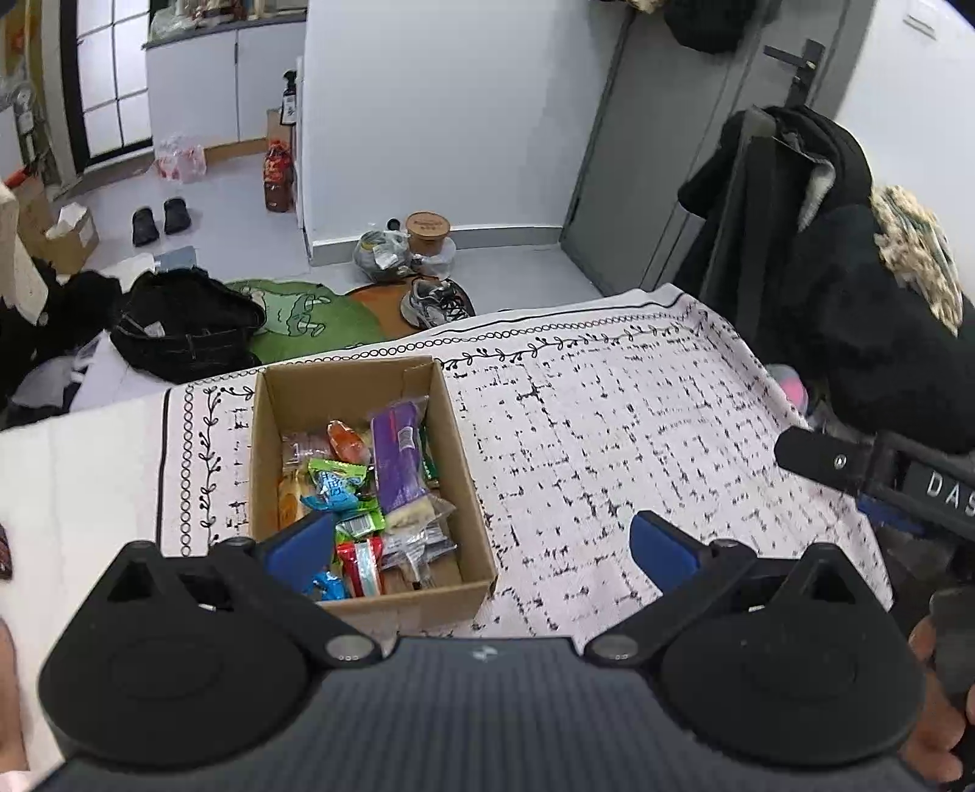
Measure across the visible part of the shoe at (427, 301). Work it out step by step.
Actual span ~ 17.6 cm
Edge pixels: (400, 310), (464, 291)
Apparent span = sqrt((464 - 400)**2 + (310 - 291)**2) = 67 px
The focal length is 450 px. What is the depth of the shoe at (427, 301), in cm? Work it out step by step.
Distance = focal length * actual span / apparent span = 450 * 17.6 / 67 = 118.2 cm
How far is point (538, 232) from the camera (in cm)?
155.2
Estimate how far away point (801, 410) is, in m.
0.492
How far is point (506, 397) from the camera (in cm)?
47.6
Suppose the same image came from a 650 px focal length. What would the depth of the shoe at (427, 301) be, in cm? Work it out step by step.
Distance = focal length * actual span / apparent span = 650 * 17.6 / 67 = 170.7 cm
